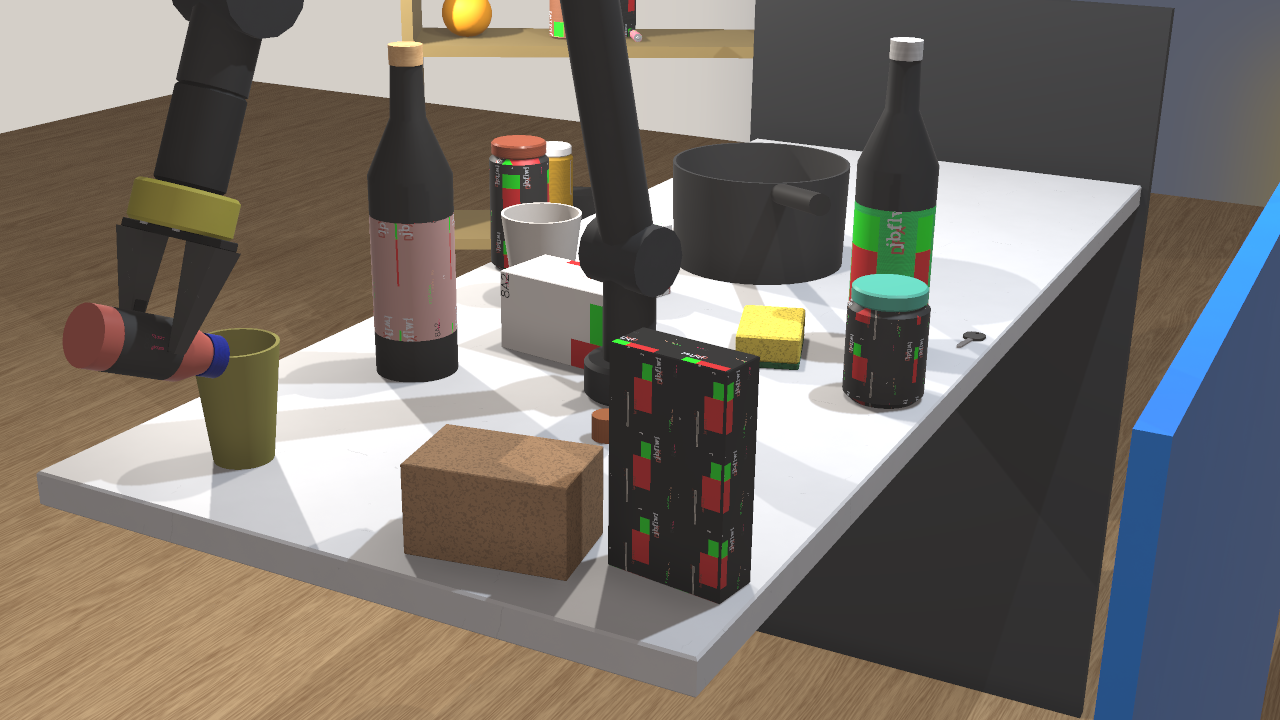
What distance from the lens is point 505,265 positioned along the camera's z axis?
174.8 centimetres

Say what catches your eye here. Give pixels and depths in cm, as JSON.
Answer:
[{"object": "cup", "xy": [243, 400], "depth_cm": 122.4}, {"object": "bottle", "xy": [137, 345], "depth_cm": 100.3}]

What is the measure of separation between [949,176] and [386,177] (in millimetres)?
1065

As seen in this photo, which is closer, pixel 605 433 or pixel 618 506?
pixel 618 506

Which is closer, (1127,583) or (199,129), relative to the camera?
(1127,583)

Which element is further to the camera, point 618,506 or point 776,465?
point 776,465

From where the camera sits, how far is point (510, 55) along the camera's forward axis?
8.196 ft

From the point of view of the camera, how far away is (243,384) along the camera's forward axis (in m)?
1.218

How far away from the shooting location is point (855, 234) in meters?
1.479

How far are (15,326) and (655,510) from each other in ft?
11.397

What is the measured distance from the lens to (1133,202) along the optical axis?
213.3cm

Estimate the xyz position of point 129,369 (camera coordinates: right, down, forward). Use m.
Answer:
(-0.329, 0.006, 1.010)

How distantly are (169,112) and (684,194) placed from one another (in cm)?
79.9

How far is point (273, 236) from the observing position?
4.944 m

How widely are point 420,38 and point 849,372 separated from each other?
1.385m

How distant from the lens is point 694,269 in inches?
69.01

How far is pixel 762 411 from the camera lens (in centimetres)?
138.0

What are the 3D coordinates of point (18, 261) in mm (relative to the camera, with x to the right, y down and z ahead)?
(-1845, -292, 4658)
